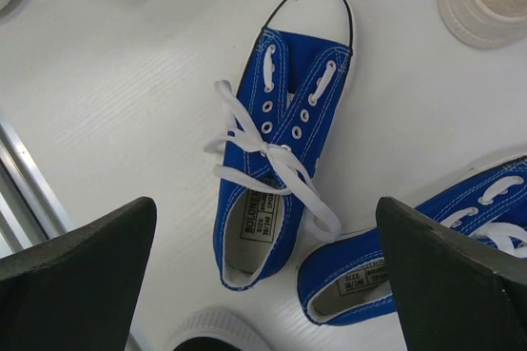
The blue shoe @ column 281, row 111 — how far ahead of the fingertips along the approach axis?
a: 12.4 cm
b: 26.8 cm
c: 18.2 cm
Answer: a
closer to the fingers: the black-and-white sneaker @ column 215, row 347 or the white sole @ column 469, row 19
a: the white sole
b: the black-and-white sneaker
Answer: b
